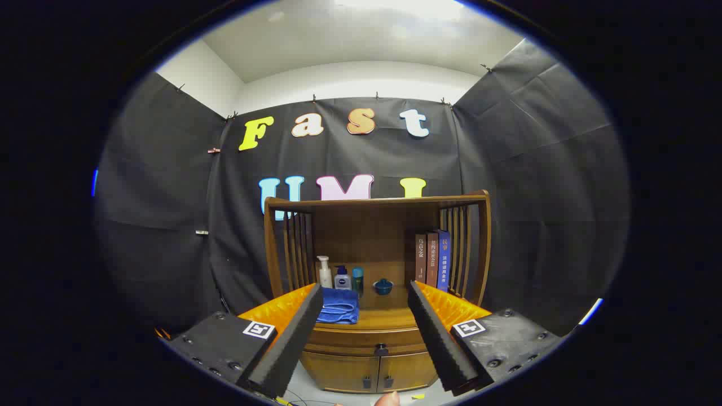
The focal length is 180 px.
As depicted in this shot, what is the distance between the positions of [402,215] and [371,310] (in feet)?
1.418

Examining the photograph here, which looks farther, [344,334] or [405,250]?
[405,250]

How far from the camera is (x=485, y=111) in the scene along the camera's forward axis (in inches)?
34.34

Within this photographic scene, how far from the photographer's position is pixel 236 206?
1.044 m

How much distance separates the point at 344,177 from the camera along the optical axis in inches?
44.67

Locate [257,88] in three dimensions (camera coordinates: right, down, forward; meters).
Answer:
(-1.217, -1.582, 1.357)

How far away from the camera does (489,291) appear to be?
31.73 inches

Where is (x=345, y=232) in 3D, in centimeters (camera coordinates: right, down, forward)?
(-8.0, 10.4, 74.8)

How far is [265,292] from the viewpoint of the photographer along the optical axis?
1040 millimetres

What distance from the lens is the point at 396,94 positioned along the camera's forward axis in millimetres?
1319

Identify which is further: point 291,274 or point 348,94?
point 348,94

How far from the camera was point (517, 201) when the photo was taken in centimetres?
71.6

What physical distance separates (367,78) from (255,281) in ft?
7.294

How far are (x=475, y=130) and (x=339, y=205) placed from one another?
4.052 ft

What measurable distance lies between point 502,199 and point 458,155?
51.6cm

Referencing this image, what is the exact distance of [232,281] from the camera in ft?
3.292

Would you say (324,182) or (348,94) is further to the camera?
(348,94)

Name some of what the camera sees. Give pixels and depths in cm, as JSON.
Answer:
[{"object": "tabletop", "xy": [389, 321], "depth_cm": 41.9}, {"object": "folded blue towel", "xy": [338, 305], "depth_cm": 44.7}, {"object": "small blue lidded bowl", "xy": [383, 287], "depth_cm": 61.2}, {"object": "drawer", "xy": [372, 340], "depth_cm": 37.2}, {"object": "wooden cabinet", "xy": [377, 248], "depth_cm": 73.5}, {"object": "white-and-blue bottle", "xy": [341, 278], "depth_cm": 63.5}]
